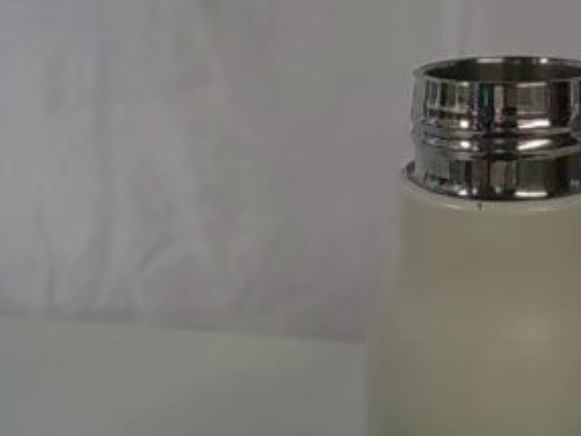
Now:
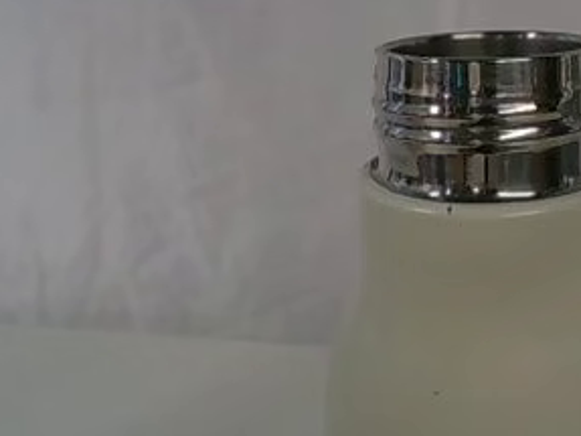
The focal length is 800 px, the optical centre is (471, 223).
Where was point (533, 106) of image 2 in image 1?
[547, 122]
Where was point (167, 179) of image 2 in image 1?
[175, 178]
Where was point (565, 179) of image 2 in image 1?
[572, 182]
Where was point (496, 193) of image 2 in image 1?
[515, 193]
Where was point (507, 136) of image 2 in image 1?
[524, 147]
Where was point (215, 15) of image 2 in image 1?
[225, 21]
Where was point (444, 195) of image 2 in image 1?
[471, 194]
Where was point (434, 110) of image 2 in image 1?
[464, 124]
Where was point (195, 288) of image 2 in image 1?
[201, 284]
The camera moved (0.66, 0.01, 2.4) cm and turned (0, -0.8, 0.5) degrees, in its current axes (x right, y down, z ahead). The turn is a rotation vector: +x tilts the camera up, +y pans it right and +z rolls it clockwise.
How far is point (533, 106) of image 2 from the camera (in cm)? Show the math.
In image 1: (547, 122)
Lens distortion: small
Without the rotation = (547, 122) rotated by (0, 0.8, -0.5) degrees = (557, 121)
Shift in x = 557 - 533 = 24 px
Pixels from centre = 557 - 471 = 86 px
Depth = (focal length × move right - pixels from centre × move ahead) / shift = (800 × 0.66 - 86 × 2.4) / 24 = (528 - 206.4) / 24 = 321.6 / 24 = 13.4 cm
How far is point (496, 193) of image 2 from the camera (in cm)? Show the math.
In image 1: (515, 193)
Lens distortion: small
Without the rotation = (515, 193) rotated by (0, 0.8, -0.5) degrees = (526, 193)
Shift in x = 526 - 496 = 30 px
Pixels from centre = 526 - 471 = 55 px
Depth = (focal length × move right - pixels from centre × move ahead) / shift = (800 × 0.66 - 55 × 2.4) / 30 = (528 - 132) / 30 = 396 / 30 = 13.2 cm
